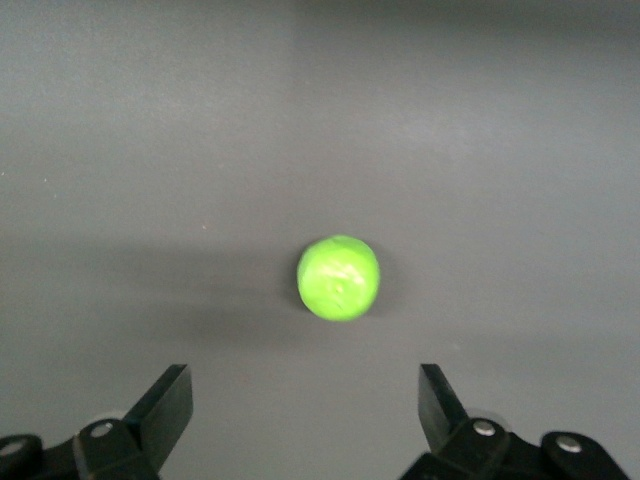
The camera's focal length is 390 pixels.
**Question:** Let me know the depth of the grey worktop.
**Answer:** Around 0.374 meters.

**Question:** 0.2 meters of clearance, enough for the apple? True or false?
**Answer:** true

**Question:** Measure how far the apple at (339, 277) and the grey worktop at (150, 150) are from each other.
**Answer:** Straight line: 0.221 meters.

